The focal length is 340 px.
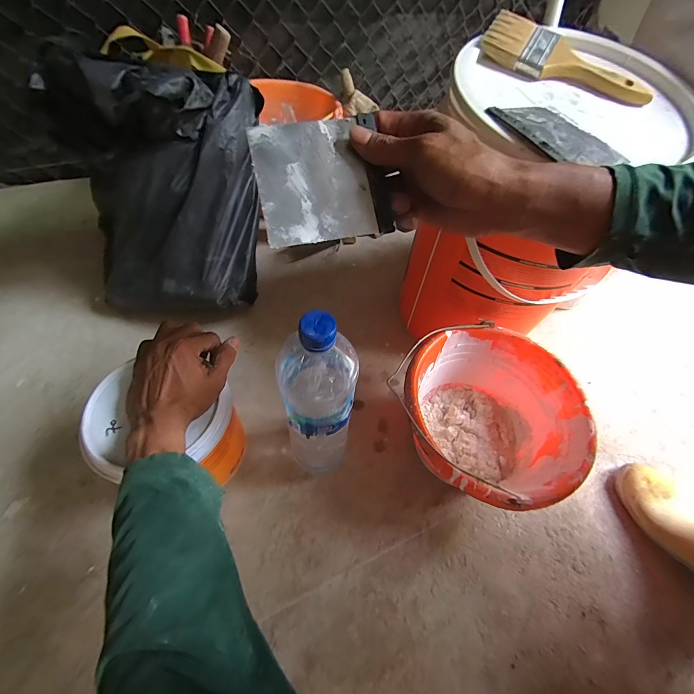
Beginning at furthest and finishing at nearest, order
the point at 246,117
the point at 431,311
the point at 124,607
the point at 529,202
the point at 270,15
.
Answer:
the point at 270,15 > the point at 431,311 > the point at 246,117 > the point at 529,202 > the point at 124,607

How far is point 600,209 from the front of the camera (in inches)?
9.90

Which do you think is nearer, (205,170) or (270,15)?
(205,170)

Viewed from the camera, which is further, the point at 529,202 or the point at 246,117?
the point at 246,117

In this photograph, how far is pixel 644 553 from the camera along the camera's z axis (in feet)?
1.641

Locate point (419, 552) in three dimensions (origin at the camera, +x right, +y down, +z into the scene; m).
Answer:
(0.102, 0.288, 0.473)

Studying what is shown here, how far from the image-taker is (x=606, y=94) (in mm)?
410

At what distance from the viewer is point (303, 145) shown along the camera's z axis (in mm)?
274

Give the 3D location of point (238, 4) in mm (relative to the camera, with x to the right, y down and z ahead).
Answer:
(-258, -814, 801)

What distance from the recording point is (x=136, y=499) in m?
0.270

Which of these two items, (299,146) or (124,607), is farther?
(299,146)

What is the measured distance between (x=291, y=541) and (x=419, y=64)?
1.350 m

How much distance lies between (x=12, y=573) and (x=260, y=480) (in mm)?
326

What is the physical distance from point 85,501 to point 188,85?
1.896ft

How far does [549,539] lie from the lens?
498 millimetres

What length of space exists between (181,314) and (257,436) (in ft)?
0.890

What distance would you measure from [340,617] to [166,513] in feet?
0.998

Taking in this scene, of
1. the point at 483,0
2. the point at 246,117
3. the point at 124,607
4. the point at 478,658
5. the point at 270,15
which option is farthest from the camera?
the point at 483,0

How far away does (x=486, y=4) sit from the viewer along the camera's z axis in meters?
1.008

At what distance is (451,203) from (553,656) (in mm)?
558

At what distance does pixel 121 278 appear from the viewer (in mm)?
602

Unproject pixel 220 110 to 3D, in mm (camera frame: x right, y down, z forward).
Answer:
(-190, -355, 506)

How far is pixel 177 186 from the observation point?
0.518 metres
